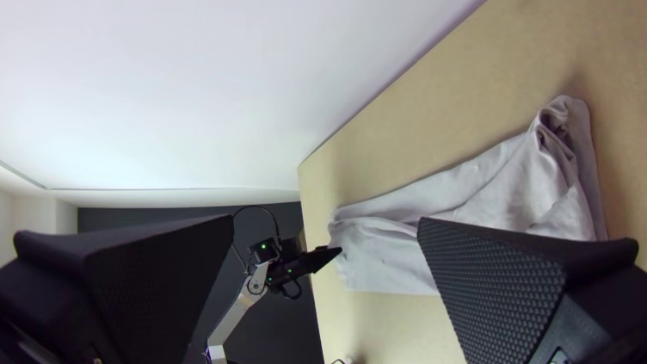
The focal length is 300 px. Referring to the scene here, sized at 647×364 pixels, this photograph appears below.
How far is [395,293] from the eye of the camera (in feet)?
1.762

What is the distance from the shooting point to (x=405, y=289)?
0.504 m

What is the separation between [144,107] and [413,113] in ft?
1.693

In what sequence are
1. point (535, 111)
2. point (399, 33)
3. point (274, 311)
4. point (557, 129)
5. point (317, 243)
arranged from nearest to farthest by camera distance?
point (557, 129), point (535, 111), point (399, 33), point (317, 243), point (274, 311)

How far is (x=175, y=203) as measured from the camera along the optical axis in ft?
5.251

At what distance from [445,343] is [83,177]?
4.168 ft

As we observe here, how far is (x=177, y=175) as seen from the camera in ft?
3.337

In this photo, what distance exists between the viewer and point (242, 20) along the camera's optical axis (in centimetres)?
34.1

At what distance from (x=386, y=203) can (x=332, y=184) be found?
24.6 centimetres

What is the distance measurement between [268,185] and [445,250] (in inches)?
50.61

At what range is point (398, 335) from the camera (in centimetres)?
52.9

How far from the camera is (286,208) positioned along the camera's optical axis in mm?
2044

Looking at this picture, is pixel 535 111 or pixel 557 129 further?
pixel 535 111

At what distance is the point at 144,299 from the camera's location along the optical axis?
0.058 meters

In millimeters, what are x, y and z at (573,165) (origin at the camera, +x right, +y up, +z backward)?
(237, 7, -207)

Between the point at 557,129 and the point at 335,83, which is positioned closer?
the point at 557,129

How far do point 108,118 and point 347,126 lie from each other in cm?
55.3

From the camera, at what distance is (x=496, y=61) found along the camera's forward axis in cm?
29.8

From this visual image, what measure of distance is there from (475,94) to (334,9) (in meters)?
0.220

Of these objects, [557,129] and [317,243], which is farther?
[317,243]

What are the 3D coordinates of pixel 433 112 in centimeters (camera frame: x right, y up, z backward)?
(16.7, 10.3, -41.8)

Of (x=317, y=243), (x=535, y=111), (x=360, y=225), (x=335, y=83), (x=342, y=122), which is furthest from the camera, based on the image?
(x=317, y=243)

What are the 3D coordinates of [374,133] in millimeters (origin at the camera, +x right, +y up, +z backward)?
(102, 95, -576)
